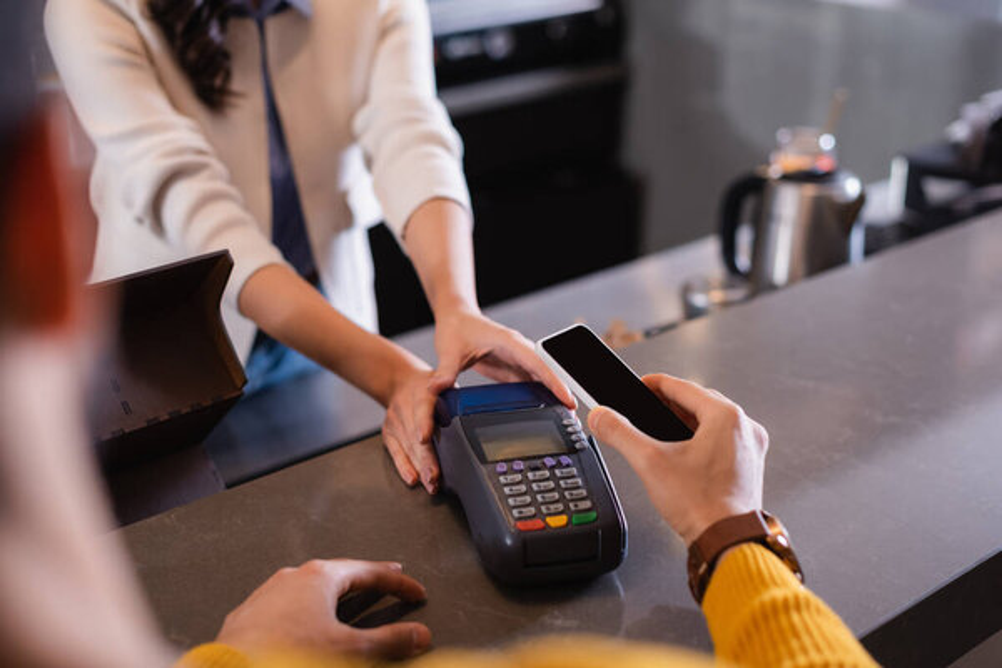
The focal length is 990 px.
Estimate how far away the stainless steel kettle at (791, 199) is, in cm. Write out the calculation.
Edge pixels: (783, 127), (783, 286)
True span ≈ 23.8 cm
Span in the image = 286 - 127 = 159 px
Depth = focal length * true span / span in the image = 990 * 23.8 / 159 = 148.2 cm
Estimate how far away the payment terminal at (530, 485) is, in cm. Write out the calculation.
Edge pixels: (530, 382), (530, 586)
True span ≈ 15.1 cm
Span in the image = 586 - 382 = 204 px
Depth = focal length * true span / span in the image = 990 * 15.1 / 204 = 73.3 cm
